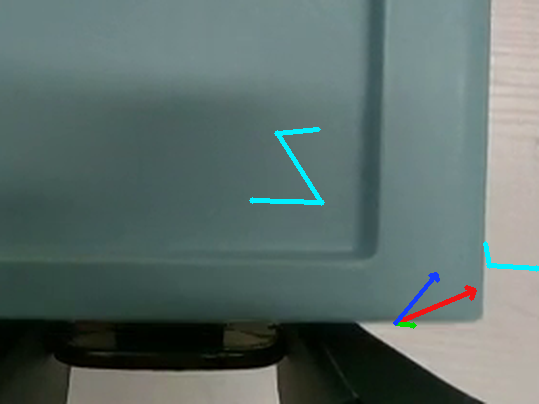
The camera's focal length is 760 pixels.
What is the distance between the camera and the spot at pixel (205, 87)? Around 9.6 cm.
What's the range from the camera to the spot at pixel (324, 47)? 9.8 cm.
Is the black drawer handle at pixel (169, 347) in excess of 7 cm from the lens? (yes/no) yes
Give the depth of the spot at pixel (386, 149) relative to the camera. Somewhere near 9.8 cm.
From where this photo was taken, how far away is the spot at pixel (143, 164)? The camera is 9.6 cm from the spot at pixel (143, 164).
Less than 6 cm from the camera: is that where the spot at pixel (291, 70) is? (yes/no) no
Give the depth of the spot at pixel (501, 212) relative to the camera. 25.6 cm from the camera.
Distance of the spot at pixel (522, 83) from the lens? The camera is 25.3 cm from the spot at pixel (522, 83).
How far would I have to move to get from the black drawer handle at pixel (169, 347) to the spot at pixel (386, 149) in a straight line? About 4.6 cm apart.
